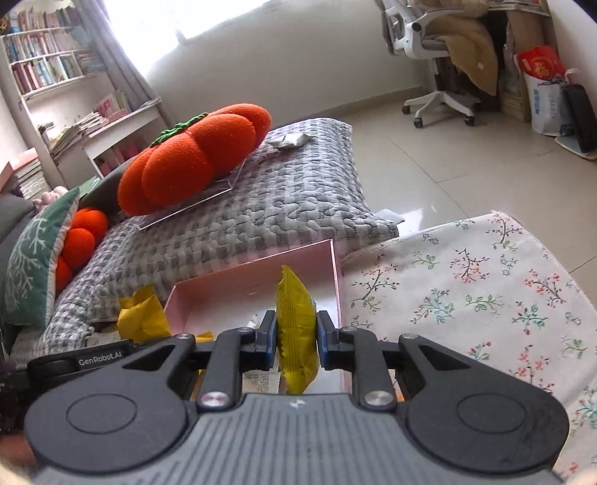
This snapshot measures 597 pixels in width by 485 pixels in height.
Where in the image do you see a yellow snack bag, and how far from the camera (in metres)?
(296, 324), 0.122 metres

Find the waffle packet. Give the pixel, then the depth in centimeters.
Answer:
(144, 317), 21.5 centimeters

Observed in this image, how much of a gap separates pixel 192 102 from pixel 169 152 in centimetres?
179.3

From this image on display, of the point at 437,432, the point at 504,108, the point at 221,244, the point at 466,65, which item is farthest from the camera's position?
the point at 504,108

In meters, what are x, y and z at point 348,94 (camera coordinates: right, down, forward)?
(0.409, -1.243, 1.887)

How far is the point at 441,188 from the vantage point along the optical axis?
932 millimetres

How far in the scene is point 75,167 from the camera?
1.043 m

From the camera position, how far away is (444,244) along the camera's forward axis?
1.061ft

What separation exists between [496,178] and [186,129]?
42.24 inches

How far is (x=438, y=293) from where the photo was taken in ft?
0.912

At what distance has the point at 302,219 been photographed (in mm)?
374

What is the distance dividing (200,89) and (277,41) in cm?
68.3

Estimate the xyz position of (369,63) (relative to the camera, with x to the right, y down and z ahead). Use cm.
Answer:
(57.0, -147.4, 172.3)

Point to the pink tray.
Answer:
(333, 268)

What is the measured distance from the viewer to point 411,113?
157.6 centimetres

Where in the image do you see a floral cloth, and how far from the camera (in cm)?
(466, 284), 27.1 cm

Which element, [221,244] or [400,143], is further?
[400,143]

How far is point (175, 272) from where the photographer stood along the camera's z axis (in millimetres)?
415

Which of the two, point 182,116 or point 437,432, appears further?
point 182,116

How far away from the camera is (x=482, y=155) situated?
0.994 metres

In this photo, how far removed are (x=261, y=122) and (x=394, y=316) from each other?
1.485 ft
